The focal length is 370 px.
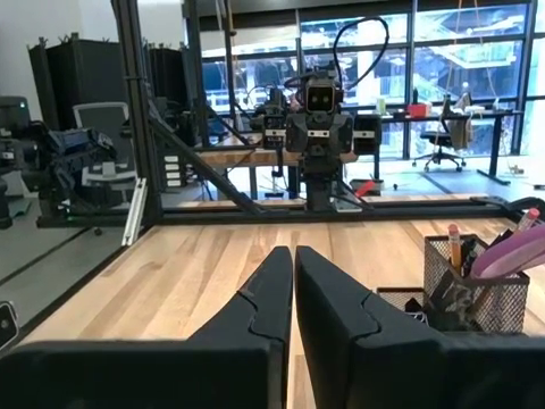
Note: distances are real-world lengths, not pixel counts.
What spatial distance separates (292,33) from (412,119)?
1.425 meters

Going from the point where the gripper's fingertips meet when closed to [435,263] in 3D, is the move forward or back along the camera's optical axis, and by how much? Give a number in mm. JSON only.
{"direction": "forward", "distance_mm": 259}

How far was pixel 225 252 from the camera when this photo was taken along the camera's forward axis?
62.7 centimetres

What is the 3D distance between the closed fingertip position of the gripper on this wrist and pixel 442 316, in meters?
0.311

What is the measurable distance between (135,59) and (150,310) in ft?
1.542

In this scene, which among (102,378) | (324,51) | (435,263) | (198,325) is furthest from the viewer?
(324,51)

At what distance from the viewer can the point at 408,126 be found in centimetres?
392.9

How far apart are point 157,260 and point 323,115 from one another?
0.361 m

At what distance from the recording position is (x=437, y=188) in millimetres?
3345

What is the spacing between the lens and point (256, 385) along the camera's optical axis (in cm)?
3.6

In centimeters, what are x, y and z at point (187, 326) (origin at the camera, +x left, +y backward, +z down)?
(9.8, -42.6, 14.2)

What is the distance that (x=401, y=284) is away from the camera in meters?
0.494

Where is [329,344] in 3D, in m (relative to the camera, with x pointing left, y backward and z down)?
(-0.011, -0.071, 0.027)

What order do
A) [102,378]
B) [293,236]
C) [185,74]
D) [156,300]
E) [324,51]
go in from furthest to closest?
1. [324,51]
2. [185,74]
3. [293,236]
4. [156,300]
5. [102,378]

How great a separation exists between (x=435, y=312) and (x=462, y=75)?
13.599 feet

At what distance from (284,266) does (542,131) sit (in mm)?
4768

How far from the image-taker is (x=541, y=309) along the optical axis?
427 millimetres

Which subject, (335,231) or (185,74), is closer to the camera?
(335,231)

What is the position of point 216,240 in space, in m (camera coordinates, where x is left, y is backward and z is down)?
(0.104, -0.680, 0.066)

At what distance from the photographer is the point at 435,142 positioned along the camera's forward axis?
3744 millimetres

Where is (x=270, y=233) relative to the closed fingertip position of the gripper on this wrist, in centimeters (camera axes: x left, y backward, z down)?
(1.1, -58.8, 3.6)

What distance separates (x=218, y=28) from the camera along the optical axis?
3217mm

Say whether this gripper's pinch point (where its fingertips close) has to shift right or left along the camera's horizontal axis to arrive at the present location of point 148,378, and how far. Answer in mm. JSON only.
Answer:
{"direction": "left", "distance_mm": 20}

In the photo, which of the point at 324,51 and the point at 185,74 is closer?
the point at 185,74

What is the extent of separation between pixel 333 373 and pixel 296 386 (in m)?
0.293

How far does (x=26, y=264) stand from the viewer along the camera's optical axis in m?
2.645
